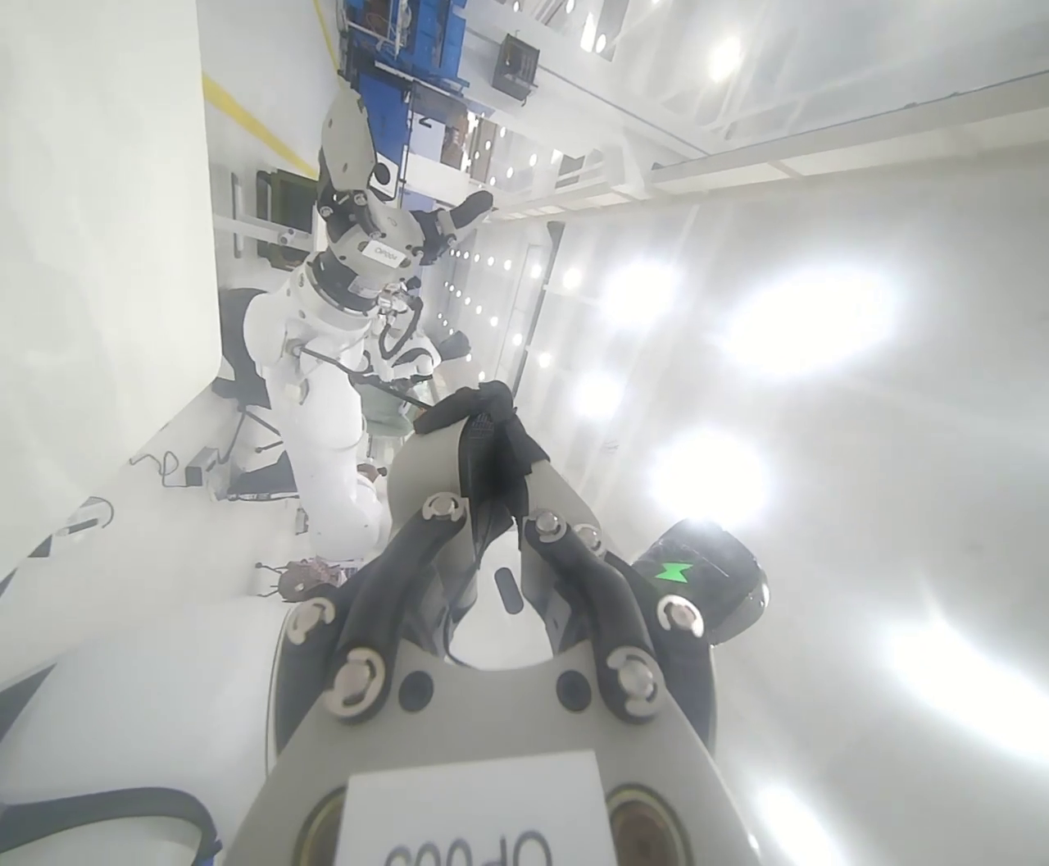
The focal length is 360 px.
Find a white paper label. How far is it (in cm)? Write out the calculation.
Location: (515, 810)
Opposite edges: (344, 809), (606, 809)
Apparent span = 606 - 344 = 262 px
True span ≈ 3.5 cm
Depth = focal length × true span / apparent span = 360 × 3.5 / 262 = 4.8 cm
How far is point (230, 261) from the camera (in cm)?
218.3
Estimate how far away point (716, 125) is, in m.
4.328
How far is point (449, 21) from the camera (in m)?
3.943
